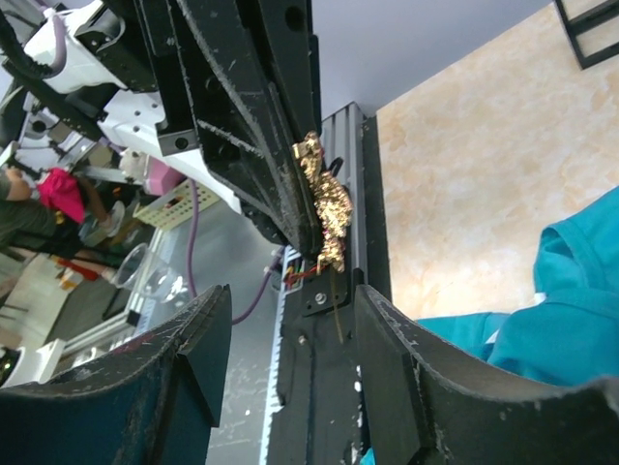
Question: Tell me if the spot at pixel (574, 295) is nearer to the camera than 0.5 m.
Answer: yes

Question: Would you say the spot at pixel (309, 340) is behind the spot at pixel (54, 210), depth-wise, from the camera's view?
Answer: no

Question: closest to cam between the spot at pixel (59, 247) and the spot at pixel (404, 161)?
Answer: spot at pixel (404, 161)

